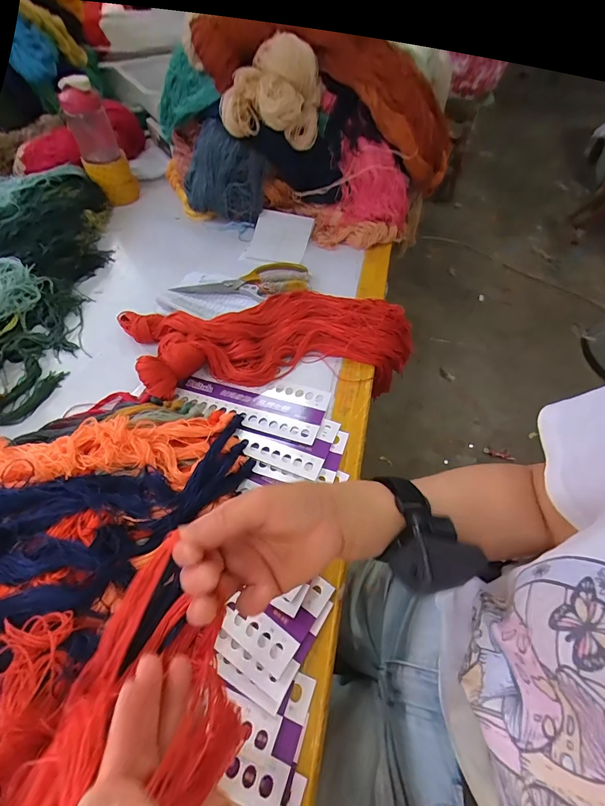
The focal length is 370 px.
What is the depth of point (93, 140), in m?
0.679
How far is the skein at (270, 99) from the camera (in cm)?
61.1
